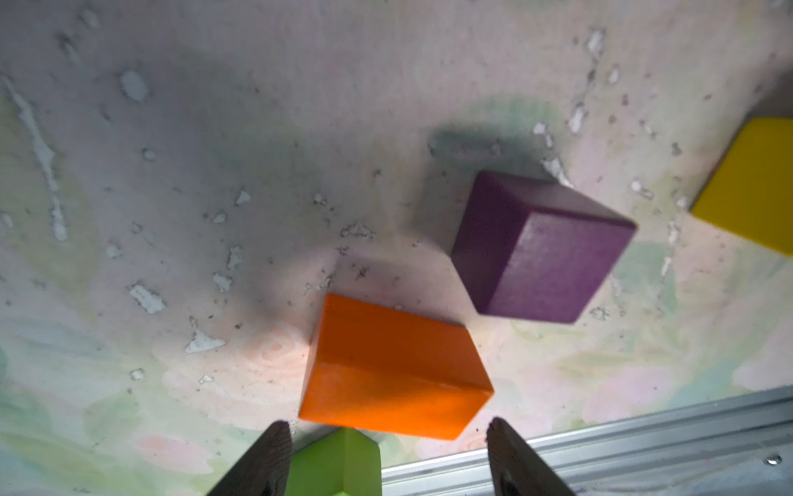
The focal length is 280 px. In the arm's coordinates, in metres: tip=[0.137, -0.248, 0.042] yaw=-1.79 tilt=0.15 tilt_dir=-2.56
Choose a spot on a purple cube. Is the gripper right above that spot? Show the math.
Purple cube: pixel (540, 249)
Spot straight below the gripper: (390, 415)
Offset right in the picture ≈ 0.035 m
Offset up in the picture ≈ 0.061 m
Picture right, in the arm's axes = (cos(yaw), sin(yaw)) = (cos(-1.79), sin(-1.79)) = (-0.217, -0.976)
Picture up, in the arm's axes = (-sin(yaw), cos(yaw)) = (0.976, -0.217)
Move = offset right · picture right + offset up · picture up = 0.035 · (-0.217, -0.976) + 0.061 · (0.976, -0.217) = (0.052, -0.047) m
New position = tip + move = (0.137, -0.248) + (0.052, -0.047) = (0.189, -0.295) m
Length of the move = √(0.052² + (-0.047)²) = 0.070 m
Lined up (within 0.02 m)? 0.070 ≥ 0.02, so no
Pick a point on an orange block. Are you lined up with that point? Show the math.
Orange block: pixel (395, 369)
Spot straight below the gripper: (390, 415)
Offset right in the picture ≈ 0.001 m
Offset up in the picture ≈ 0.022 m
Picture right, in the arm's axes = (cos(yaw), sin(yaw)) = (cos(-1.79), sin(-1.79)) = (-0.217, -0.976)
Picture up, in the arm's axes = (-sin(yaw), cos(yaw)) = (0.976, -0.217)
Move = offset right · picture right + offset up · picture up = 0.001 · (-0.217, -0.976) + 0.022 · (0.976, -0.217) = (0.021, -0.006) m
New position = tip + move = (0.137, -0.248) + (0.021, -0.006) = (0.158, -0.254) m
Length of the move = √(0.021² + (-0.006)²) = 0.022 m
Lined up (within 0.02 m)? 0.022 ≥ 0.02, so no
